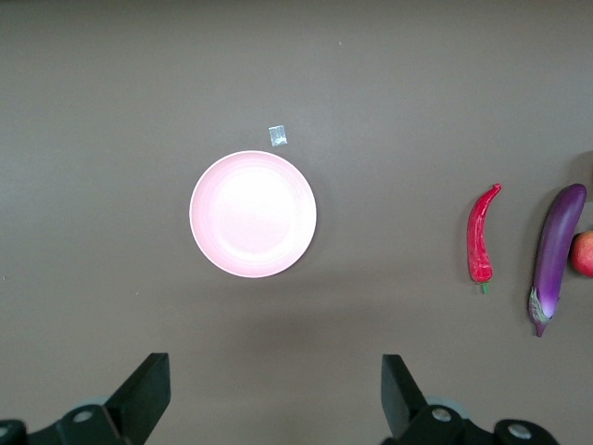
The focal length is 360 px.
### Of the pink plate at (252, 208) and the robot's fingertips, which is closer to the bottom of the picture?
the robot's fingertips

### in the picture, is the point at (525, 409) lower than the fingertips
yes

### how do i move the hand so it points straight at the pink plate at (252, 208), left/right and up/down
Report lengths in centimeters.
6.5 centimeters to the left / 5.5 centimeters up

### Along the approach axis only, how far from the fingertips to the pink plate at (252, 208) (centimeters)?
41.2 centimeters

